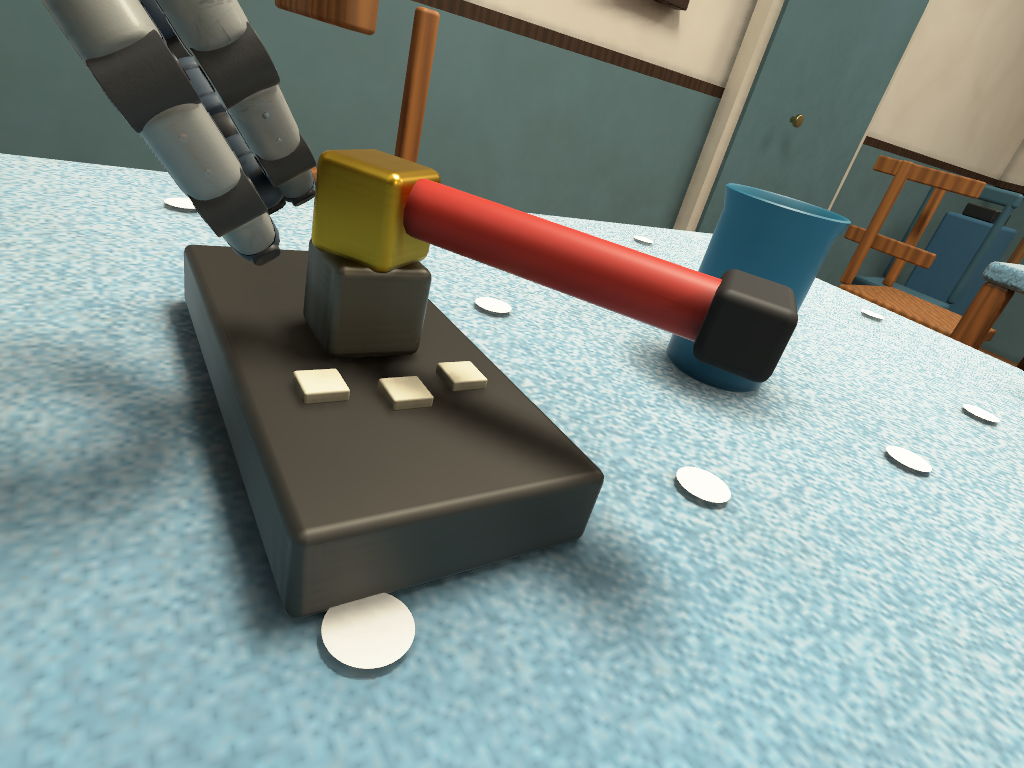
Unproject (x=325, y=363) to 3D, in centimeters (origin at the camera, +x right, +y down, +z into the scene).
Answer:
(-7.3, -0.8, 23.1)

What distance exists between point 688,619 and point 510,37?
6.497ft

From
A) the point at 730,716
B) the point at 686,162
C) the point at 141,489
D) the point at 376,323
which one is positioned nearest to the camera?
the point at 730,716

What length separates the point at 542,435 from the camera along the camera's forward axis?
223 mm

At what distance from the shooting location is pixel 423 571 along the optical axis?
7.25 inches

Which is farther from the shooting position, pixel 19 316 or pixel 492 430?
pixel 19 316

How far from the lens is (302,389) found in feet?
0.666

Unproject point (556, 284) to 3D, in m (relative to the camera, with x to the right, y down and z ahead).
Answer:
(0.015, -0.034, 0.206)

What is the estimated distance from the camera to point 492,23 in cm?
177.0

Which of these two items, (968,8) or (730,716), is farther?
(968,8)

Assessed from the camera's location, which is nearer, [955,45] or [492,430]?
[492,430]

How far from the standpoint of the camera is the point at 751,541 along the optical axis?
25.3 cm

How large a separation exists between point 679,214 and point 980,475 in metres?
2.389

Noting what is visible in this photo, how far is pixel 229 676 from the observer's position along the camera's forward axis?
150 millimetres

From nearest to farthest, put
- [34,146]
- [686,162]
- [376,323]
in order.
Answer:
1. [376,323]
2. [34,146]
3. [686,162]

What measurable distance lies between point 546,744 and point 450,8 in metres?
1.934

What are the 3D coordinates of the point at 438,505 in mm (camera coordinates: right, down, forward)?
(-22, 36, 176)

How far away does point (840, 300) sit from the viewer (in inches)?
28.62

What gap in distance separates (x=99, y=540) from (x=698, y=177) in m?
2.645

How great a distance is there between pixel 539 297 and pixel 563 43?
1.791 meters

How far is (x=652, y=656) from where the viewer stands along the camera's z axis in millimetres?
188

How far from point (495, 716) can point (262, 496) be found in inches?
3.64

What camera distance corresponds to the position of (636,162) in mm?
2329
